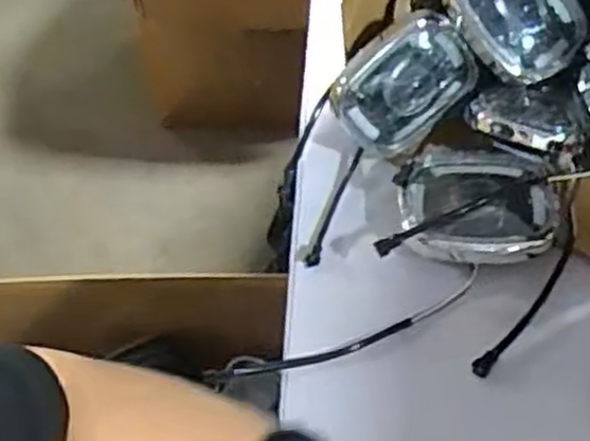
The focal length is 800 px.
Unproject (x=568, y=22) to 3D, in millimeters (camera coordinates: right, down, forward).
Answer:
(217, -157, 608)

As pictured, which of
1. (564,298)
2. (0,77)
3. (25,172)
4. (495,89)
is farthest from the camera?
(0,77)

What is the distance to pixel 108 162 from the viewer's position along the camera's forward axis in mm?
1731

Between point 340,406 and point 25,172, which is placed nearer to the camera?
point 340,406

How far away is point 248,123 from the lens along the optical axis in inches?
69.99

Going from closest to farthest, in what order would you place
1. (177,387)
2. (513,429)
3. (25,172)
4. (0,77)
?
(177,387)
(513,429)
(25,172)
(0,77)

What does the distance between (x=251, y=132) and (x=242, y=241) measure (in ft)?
1.024

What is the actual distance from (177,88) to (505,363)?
140.0 centimetres

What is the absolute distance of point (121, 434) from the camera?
1.209 feet

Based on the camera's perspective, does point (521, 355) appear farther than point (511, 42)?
No

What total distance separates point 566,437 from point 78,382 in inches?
11.54

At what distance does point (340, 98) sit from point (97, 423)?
12.62 inches

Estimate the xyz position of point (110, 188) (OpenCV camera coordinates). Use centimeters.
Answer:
(-38.1, -6.9, 171.3)

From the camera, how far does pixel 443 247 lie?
1.817 feet

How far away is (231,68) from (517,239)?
126.7 centimetres

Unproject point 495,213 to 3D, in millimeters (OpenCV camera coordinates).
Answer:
(142, -5, 558)

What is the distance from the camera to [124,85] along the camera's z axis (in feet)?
6.021

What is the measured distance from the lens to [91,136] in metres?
1.904

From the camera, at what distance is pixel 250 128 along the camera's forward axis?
178.7cm

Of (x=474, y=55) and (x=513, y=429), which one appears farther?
(x=474, y=55)

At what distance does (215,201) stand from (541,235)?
1.135 m

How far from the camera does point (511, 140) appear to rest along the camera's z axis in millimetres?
585

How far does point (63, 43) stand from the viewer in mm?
1919
